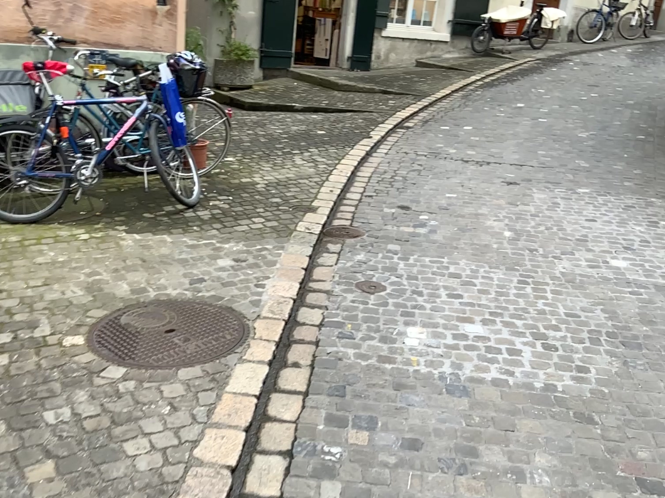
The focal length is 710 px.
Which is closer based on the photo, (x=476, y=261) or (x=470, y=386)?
(x=470, y=386)

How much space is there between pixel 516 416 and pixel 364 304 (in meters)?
1.17

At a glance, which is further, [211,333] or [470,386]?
[211,333]

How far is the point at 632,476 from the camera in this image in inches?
98.2

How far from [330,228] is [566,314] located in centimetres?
173

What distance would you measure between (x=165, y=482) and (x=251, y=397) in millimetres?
590

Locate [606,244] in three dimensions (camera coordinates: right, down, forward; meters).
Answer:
(1.88, -0.03, 4.95)

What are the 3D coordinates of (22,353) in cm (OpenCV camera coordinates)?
(-133, 45, 298)

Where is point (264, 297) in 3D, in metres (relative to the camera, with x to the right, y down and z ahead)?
(-0.35, 0.25, 3.65)

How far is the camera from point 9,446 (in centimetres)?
237

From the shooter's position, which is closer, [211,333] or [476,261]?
[211,333]

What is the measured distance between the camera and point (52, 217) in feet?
15.5

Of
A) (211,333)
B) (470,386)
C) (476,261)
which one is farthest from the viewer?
(476,261)

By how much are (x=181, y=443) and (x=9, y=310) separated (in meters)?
1.46

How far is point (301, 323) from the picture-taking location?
3.48m

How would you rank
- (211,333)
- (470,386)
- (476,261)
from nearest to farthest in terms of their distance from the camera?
(470,386) → (211,333) → (476,261)

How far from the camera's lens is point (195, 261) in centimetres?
410

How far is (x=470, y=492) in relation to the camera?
2344 millimetres

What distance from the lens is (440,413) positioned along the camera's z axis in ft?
9.18

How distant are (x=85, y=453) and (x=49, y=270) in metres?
1.78

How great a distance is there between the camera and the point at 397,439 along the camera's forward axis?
260 cm

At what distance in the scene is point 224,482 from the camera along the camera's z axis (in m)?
2.24

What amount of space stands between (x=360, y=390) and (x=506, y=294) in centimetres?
142
